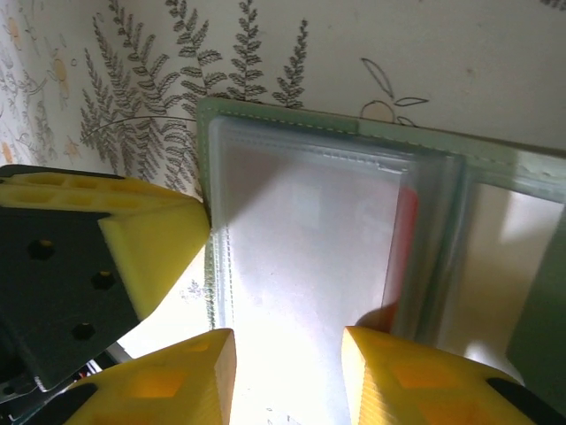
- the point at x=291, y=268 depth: 102 millimeters
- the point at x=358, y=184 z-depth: 78 millimeters
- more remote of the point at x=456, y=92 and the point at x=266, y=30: the point at x=266, y=30
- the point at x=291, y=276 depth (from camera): 103 millimeters
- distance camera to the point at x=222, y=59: 107 millimeters
